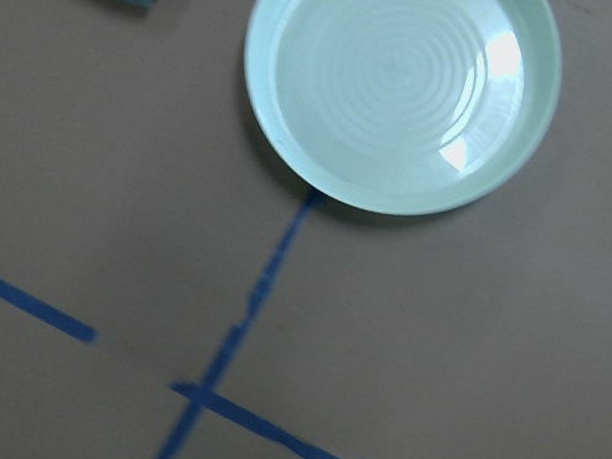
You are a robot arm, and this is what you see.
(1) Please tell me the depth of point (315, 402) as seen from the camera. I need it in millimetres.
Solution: About 338 mm.
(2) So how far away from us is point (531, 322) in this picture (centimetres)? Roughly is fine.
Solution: About 34 cm.
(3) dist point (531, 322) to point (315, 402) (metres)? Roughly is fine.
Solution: About 0.14 m.
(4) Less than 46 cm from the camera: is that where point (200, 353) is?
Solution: Yes.
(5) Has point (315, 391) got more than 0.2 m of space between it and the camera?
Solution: Yes.
